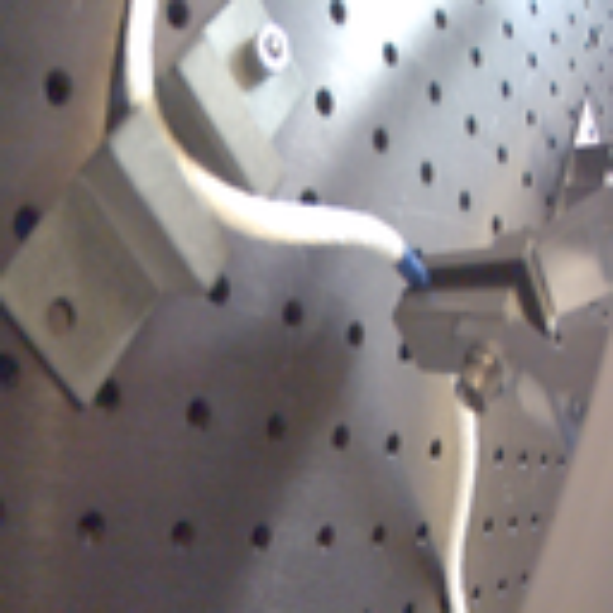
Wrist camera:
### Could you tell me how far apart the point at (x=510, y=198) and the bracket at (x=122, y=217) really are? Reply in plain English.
Measured point to point, the point at (x=510, y=198) and the bracket at (x=122, y=217) are 0.175 m apart.

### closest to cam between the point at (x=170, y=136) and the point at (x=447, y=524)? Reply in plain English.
Of the point at (x=170, y=136) and the point at (x=447, y=524), nearest the camera position is the point at (x=170, y=136).

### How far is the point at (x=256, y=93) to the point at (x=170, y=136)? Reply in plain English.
Taking depth into account, the point at (x=256, y=93) and the point at (x=170, y=136) are 0.031 m apart.

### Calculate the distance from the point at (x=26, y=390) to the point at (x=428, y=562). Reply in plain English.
Straight-line distance, the point at (x=26, y=390) to the point at (x=428, y=562): 0.154 m.

